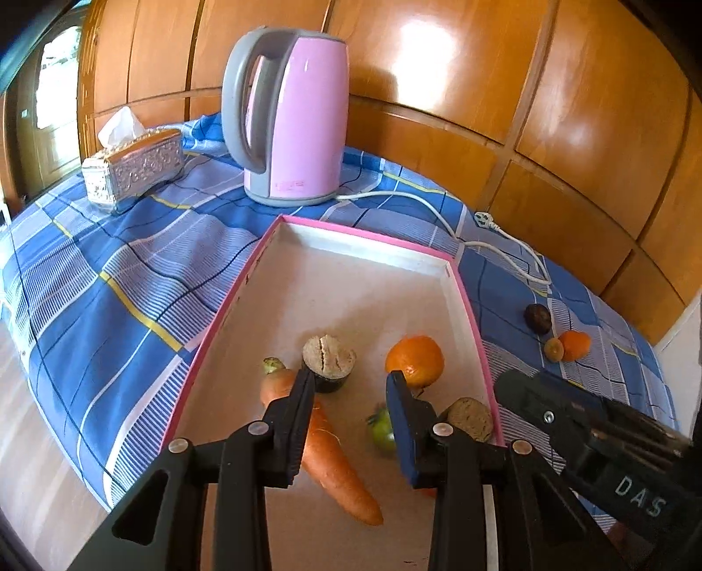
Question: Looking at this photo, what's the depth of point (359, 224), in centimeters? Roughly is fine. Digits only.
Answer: 33

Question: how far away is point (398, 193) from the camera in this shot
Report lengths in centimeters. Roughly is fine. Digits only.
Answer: 42

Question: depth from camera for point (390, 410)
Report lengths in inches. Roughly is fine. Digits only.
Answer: 4

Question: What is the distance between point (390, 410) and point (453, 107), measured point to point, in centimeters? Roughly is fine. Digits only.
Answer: 50

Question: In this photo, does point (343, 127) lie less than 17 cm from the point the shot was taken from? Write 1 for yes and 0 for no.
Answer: 0

